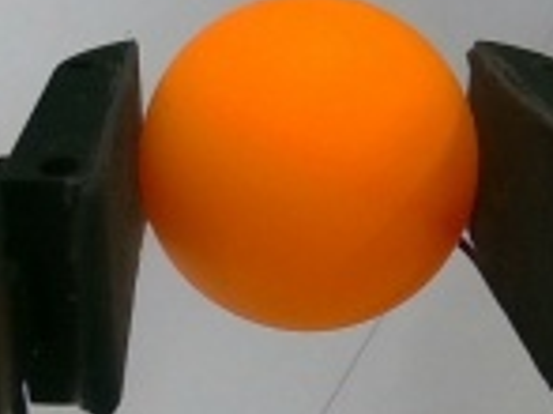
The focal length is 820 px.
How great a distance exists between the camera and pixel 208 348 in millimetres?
268

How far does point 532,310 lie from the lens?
93 mm

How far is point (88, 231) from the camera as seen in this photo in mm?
78

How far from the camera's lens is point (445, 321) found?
11.30 inches

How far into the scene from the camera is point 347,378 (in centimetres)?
26.9

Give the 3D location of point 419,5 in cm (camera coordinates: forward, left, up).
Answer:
(40.4, -7.1, 10.0)

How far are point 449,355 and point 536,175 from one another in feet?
0.649

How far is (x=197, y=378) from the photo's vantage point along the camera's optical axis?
0.261 metres

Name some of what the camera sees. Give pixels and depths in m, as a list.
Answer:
- orange ball (310,186): 0.090 m

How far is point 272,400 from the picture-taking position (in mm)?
260

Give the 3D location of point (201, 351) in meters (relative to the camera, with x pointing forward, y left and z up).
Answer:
(0.267, 0.025, -0.047)

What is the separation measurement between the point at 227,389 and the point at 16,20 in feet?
0.649

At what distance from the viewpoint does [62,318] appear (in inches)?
3.21
